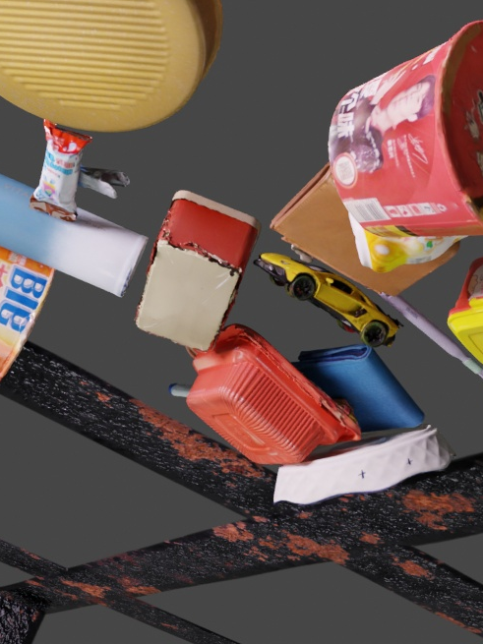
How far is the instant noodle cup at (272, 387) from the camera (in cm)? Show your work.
Edges: (226, 326), (360, 438)
Physical size ~ 18.7 cm
Size in pixels = sqrt((360 - 226)**2 + (438 - 326)**2) = 175 px
Focal length ~ 900 px
Depth = focal length * physical size / size in pixels = 900 * 18.7 / 175 = 96.2 cm
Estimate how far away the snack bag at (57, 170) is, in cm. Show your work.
Edges: (69, 130), (52, 216)
Physical size ~ 7.7 cm
Size in pixels = sqrt((69 - 52)**2 + (216 - 130)**2) = 88 px
Depth = focal length * physical size / size in pixels = 900 * 7.7 / 88 = 78.8 cm
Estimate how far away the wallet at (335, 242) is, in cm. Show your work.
Edges: (295, 194), (426, 276)
Physical size ~ 13.1 cm
Size in pixels = sqrt((426 - 295)**2 + (276 - 194)**2) = 155 px
Depth = focal length * physical size / size in pixels = 900 * 13.1 / 155 = 76.1 cm
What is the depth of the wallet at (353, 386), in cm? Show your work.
Edges: (294, 363), (423, 423)
Physical size ~ 15.5 cm
Size in pixels = sqrt((423 - 294)**2 + (423 - 363)**2) = 142 px
Depth = focal length * physical size / size in pixels = 900 * 15.5 / 142 = 98.2 cm
